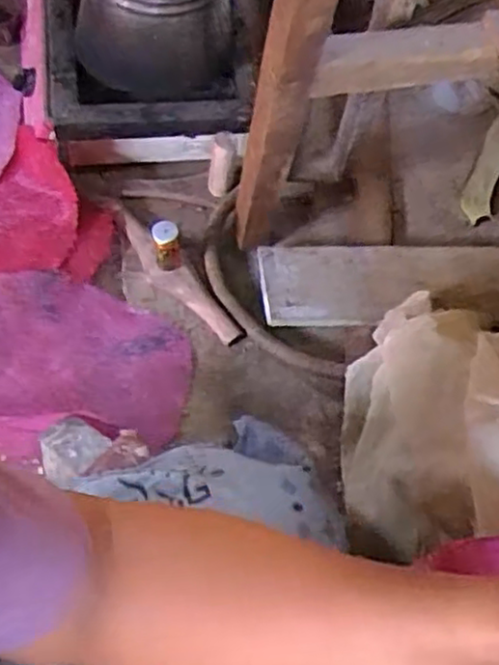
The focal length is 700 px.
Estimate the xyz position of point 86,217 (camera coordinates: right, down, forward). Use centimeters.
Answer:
(-24.1, -17.0, 101.8)

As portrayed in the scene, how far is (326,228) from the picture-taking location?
1.12m

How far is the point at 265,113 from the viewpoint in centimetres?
78.7

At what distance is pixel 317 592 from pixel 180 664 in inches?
3.04

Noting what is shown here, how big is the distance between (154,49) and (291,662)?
0.93 metres

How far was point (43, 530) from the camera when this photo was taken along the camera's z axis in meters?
0.33

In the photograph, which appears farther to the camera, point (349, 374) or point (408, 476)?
point (349, 374)

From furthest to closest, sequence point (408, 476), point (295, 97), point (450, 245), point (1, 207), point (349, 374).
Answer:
1. point (450, 245)
2. point (1, 207)
3. point (349, 374)
4. point (295, 97)
5. point (408, 476)

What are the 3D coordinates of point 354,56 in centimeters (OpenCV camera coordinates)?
(11.7, -30.7, 76.8)

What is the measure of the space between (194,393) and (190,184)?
0.35m

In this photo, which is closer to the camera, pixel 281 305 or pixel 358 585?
pixel 358 585

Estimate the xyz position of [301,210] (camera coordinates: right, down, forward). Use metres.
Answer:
(0.083, -0.195, 1.117)

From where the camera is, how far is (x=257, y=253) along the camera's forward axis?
1015mm

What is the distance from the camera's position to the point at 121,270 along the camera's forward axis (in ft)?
3.33

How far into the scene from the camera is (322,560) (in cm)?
36.1

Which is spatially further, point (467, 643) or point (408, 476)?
point (408, 476)

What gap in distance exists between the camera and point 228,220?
1046mm

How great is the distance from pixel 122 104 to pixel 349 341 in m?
0.47

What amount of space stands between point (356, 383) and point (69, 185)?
497 mm

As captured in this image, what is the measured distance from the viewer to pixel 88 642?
35.7 centimetres

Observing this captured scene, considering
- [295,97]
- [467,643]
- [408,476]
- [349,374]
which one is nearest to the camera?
[467,643]

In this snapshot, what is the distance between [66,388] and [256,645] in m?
0.61

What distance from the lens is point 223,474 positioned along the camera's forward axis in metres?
0.57
